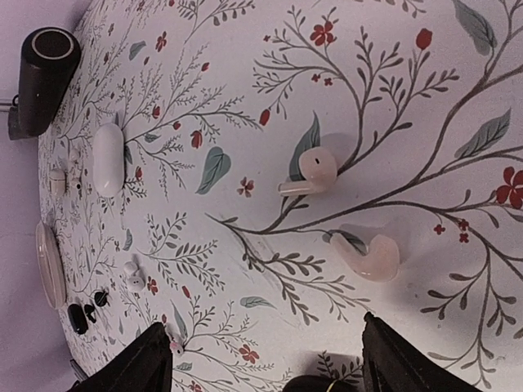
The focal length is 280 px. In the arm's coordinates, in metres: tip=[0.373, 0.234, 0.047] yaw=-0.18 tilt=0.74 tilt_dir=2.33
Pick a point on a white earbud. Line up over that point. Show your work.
White earbud: at (316, 162)
Where the gripper would land: (315, 300)
Offset right in the picture: about 0.008 m
Offset up in the picture: about 0.064 m
Picture right, in the arm's axes = (cos(yaw), sin(yaw)) = (cos(-0.18), sin(-0.18)) = (0.984, -0.179)
Picture up, in the arm's axes = (-sin(yaw), cos(yaw)) = (0.179, 0.984)
Move = offset right * picture right + offset up * picture up = 0.008 * (0.984, -0.179) + 0.064 * (0.179, 0.984) = (0.019, 0.062) m
New position = tip + move = (0.373, 0.234) + (0.019, 0.062) = (0.392, 0.296) m
Distance to move = sqrt(0.019^2 + 0.062^2) = 0.065 m
Lined up to begin with (within 0.02 m)? 0.065 >= 0.02, so no
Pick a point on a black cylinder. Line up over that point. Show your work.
Black cylinder: at (51, 53)
Where the gripper would land: (315, 300)
Offset right in the picture: about -0.354 m
Offset up in the picture: about 0.256 m
Picture right, in the arm's axes = (cos(yaw), sin(yaw)) = (cos(-0.18), sin(-0.18)) = (0.984, -0.179)
Picture up, in the arm's axes = (-sin(yaw), cos(yaw)) = (0.179, 0.984)
Move = offset right * picture right + offset up * picture up = -0.354 * (0.984, -0.179) + 0.256 * (0.179, 0.984) = (-0.303, 0.315) m
New position = tip + move = (0.373, 0.234) + (-0.303, 0.315) = (0.070, 0.549) m
Distance to move = sqrt((-0.303)^2 + 0.315^2) = 0.437 m
Lined up to begin with (within 0.02 m)? 0.437 >= 0.02, so no
